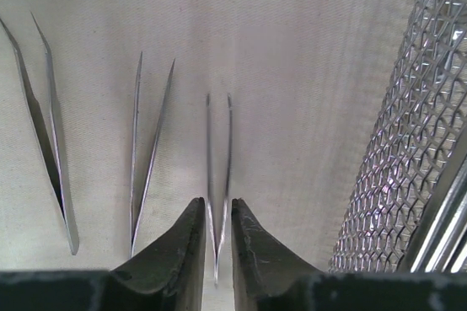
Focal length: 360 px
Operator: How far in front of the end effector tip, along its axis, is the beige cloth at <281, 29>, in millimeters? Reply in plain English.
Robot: The beige cloth at <281, 29> lies ahead of the gripper tips, along the gripper axis, by 31 millimeters.
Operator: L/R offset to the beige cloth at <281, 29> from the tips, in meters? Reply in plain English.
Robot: The left-right offset of the beige cloth at <281, 29> with respect to the end effector is 0.022 meters to the right.
